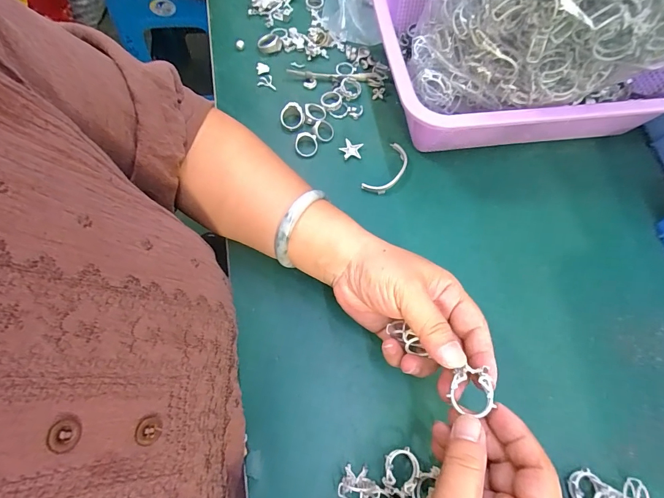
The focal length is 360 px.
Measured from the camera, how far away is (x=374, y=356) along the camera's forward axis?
301 millimetres

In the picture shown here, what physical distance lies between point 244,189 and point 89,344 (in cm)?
15.4

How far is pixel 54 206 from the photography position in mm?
166

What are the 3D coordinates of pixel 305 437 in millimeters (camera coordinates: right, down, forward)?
(-21, 145, 278)

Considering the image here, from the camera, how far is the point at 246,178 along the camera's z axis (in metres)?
0.283

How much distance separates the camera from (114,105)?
0.227 m

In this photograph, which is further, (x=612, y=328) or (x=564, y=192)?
(x=564, y=192)

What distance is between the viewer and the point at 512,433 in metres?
0.203

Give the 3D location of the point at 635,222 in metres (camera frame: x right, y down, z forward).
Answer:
(0.310, -0.027, 0.370)

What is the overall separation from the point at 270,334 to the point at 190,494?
13.0 centimetres

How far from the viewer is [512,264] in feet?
1.137

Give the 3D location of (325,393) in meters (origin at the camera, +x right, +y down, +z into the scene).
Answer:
(-0.005, 0.116, 0.290)

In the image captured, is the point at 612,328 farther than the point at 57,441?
Yes

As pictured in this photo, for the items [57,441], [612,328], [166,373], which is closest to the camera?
[57,441]

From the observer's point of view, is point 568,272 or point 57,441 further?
point 568,272

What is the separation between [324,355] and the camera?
30.0 cm

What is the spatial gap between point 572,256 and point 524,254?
47mm

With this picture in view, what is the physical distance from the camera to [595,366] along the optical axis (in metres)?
0.311

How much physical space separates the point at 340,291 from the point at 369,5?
39.9cm

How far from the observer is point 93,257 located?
6.88 inches

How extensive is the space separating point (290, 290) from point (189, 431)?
0.147m

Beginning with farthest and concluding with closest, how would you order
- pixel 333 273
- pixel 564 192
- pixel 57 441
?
pixel 564 192 > pixel 333 273 > pixel 57 441

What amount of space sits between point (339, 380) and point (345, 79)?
1.044ft
